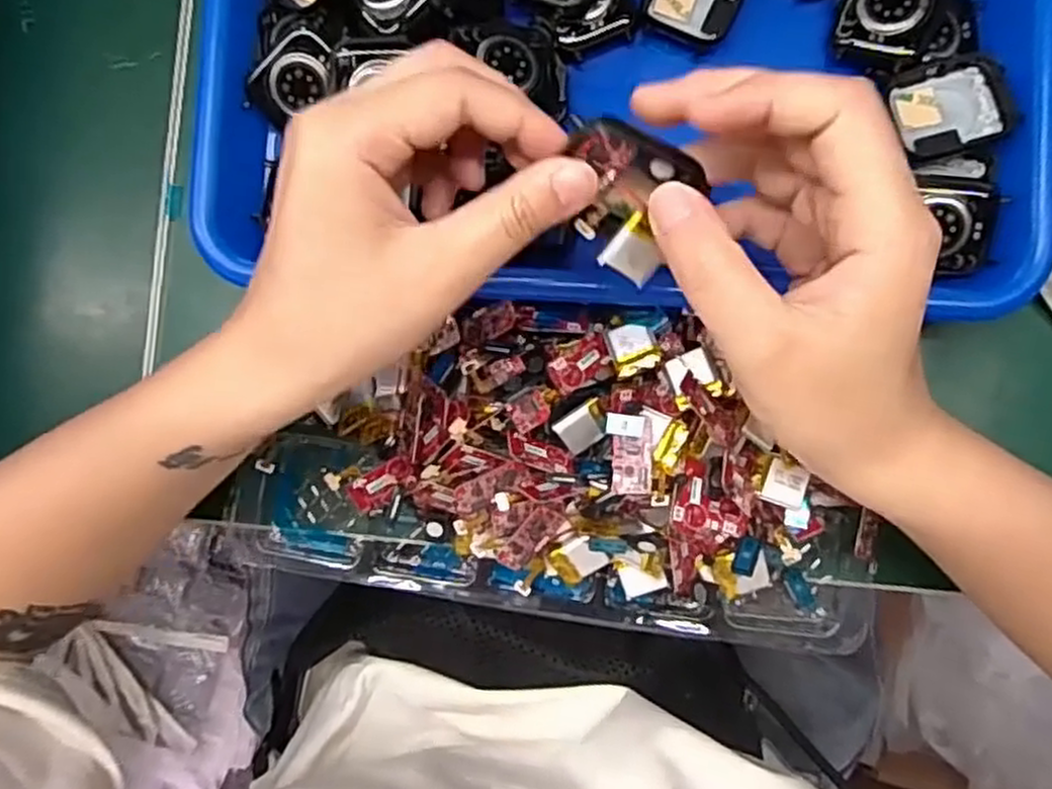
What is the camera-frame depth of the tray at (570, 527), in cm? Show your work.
Edge pixels: (235, 477), (872, 565)
Actual span across the view ~ 25.7 cm
Span in the image = sqrt((872 - 235)**2 + (565 - 477)**2) = 643 px
Focal length ~ 780 px
Distance = focal length * actual span / span in the image = 780 * 25.7 / 643 = 31.2 cm
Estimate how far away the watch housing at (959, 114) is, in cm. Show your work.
Edge pixels: (894, 123), (1008, 87)
Actual span across the view ~ 4.6 cm
Span in the image = sqrt((1008 - 894)**2 + (123 - 87)**2) = 120 px
Distance = focal length * actual span / span in the image = 780 * 4.6 / 120 = 29.9 cm
